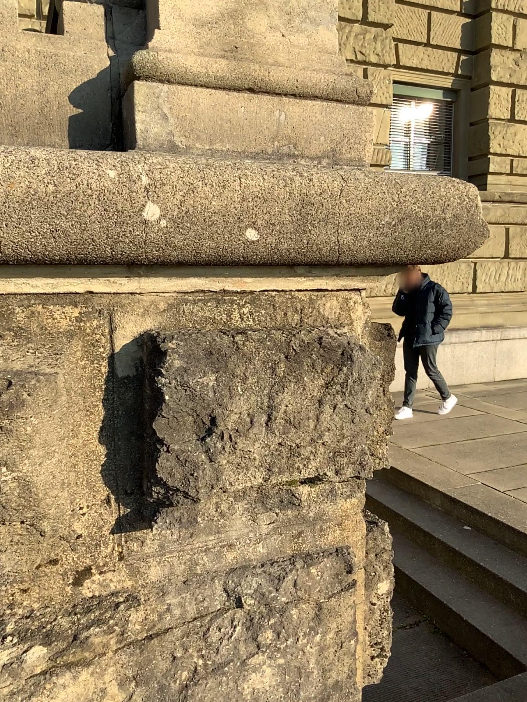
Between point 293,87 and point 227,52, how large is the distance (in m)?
0.12

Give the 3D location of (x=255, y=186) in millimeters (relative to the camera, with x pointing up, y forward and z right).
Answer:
(219, 813, -10)

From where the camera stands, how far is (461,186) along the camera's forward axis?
94cm

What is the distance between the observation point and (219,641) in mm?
988

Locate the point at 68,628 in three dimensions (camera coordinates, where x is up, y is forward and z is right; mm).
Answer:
(-428, 877, -291)

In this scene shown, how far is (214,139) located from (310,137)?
173mm

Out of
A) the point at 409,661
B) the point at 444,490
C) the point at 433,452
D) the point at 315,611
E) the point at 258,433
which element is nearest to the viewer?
the point at 258,433

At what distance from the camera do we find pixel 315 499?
1015mm

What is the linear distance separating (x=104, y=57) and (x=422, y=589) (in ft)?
11.8

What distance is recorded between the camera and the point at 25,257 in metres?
0.75

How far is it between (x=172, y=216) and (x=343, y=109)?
16.7 inches

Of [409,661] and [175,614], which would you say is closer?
[175,614]

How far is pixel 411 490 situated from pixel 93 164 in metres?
4.30

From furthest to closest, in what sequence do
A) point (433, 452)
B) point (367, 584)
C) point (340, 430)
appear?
point (433, 452)
point (367, 584)
point (340, 430)

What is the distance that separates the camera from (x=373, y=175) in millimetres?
893

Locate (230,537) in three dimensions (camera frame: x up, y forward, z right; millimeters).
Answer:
(-341, 1024, -56)

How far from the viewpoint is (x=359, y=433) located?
1.00m

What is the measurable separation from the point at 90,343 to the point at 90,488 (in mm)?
231

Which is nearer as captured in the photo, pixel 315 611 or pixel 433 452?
pixel 315 611

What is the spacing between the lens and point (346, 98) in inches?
39.9

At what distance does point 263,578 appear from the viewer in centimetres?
103

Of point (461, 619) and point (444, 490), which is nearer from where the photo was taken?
point (461, 619)

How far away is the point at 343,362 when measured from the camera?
959 mm
